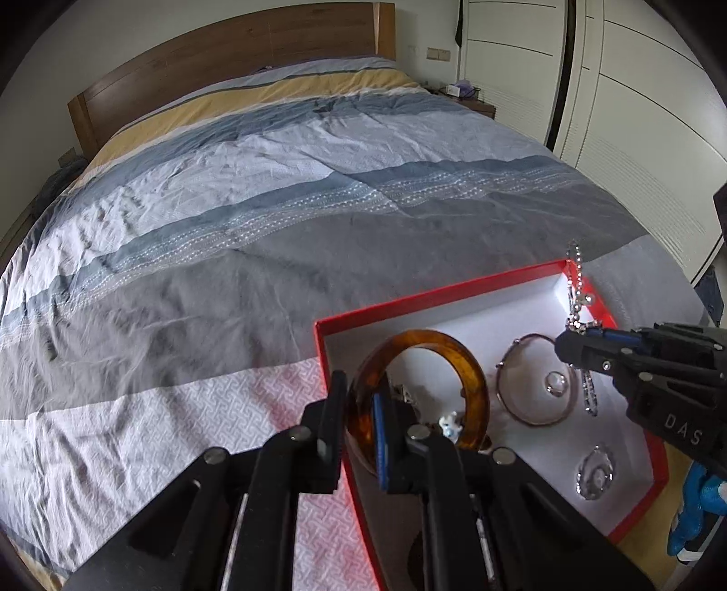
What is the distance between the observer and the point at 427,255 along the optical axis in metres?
0.24

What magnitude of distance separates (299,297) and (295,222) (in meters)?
0.11

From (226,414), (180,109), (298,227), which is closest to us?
(226,414)

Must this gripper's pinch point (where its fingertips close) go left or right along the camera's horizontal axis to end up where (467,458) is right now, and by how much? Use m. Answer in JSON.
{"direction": "right", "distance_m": 0.033}

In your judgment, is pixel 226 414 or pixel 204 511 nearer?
pixel 204 511

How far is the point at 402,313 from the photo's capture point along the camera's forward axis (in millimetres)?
171

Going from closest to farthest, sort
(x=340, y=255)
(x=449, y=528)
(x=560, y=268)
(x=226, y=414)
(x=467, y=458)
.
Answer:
(x=449, y=528) < (x=467, y=458) < (x=226, y=414) < (x=560, y=268) < (x=340, y=255)

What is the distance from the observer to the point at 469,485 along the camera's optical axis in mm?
64

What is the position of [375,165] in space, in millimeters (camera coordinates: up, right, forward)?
(203, 23, 365)

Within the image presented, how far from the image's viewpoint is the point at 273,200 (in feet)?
1.05

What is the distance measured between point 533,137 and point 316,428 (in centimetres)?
158.0

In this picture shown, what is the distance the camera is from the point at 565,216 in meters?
0.29

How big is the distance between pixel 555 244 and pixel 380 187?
21.7cm

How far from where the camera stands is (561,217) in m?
0.28

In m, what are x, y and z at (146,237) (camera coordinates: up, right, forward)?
(0.096, -0.298, 0.297)

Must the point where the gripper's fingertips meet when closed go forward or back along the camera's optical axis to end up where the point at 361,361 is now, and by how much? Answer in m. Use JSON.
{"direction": "forward", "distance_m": 0.048}

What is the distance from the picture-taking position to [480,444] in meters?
0.12

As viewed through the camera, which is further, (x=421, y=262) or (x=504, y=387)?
(x=421, y=262)

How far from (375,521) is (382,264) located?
19.2 cm

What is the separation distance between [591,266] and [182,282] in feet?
1.41

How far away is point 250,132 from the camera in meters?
0.53

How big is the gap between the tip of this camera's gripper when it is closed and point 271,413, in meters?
0.07

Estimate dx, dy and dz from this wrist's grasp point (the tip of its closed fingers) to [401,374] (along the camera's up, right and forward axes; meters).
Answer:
(-0.009, 0.027, 0.042)

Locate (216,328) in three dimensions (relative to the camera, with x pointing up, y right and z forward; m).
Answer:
(-0.017, -0.114, 0.200)

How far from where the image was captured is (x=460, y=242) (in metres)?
0.25

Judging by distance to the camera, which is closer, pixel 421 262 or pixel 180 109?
pixel 421 262

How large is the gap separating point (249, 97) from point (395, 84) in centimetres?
57.1
